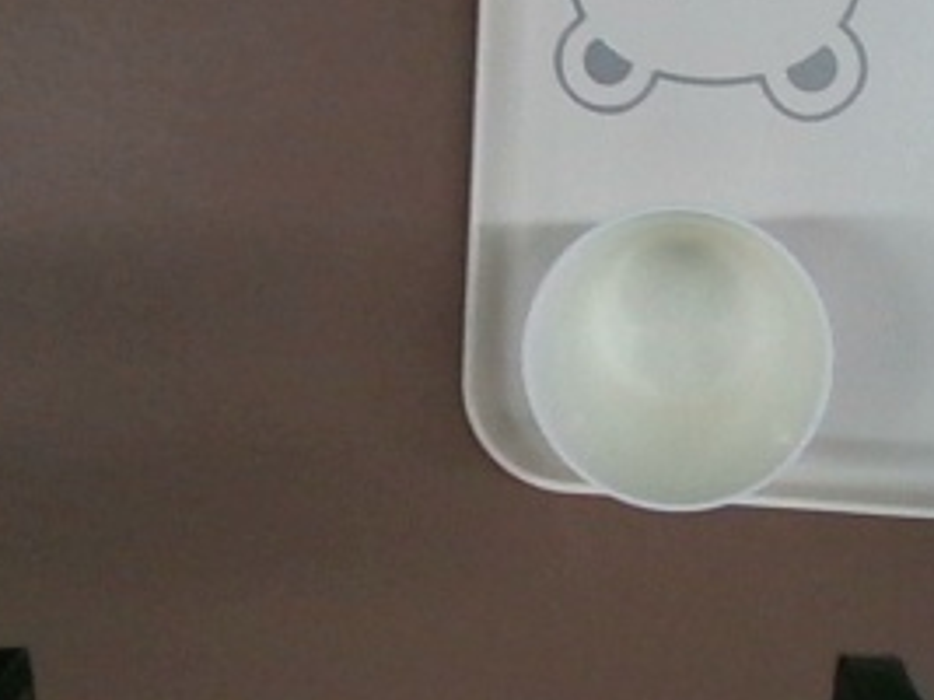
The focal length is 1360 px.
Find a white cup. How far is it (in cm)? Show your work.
Position in the image: (673, 330)
Endpoints: (522, 360), (830, 360)
Span in pixels = 830 - 522 = 308 px
True span ≈ 9.0 cm
Distance from the camera = focal length × true span / span in pixels = 1360 × 9.0 / 308 = 39.7 cm
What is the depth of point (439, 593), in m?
0.434
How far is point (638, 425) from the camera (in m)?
0.410
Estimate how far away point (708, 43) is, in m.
0.413
